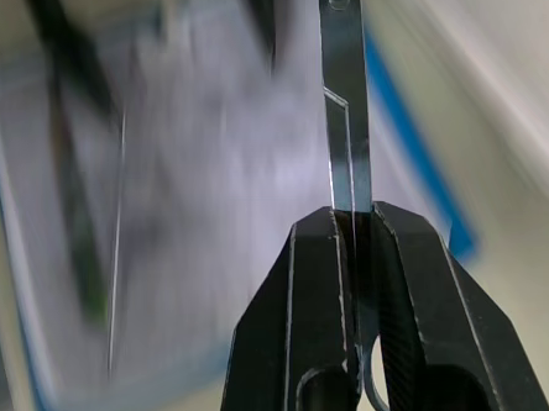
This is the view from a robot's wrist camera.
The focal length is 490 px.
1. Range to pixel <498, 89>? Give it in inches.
Depth: 8.2 inches.
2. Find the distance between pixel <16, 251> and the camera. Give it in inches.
8.6 inches or so.
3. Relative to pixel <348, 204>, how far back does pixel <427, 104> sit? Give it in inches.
About 4.7 inches further away.
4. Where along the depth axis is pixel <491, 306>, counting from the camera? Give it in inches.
2.6 inches or so.
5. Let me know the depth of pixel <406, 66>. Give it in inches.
8.7 inches or so.
